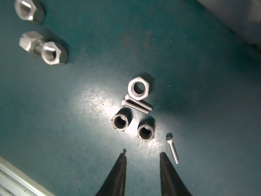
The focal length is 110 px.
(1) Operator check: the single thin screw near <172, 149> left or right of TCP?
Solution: right
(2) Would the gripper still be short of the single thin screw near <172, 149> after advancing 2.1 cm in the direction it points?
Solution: yes
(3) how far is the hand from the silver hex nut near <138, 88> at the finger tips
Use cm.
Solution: 7.3
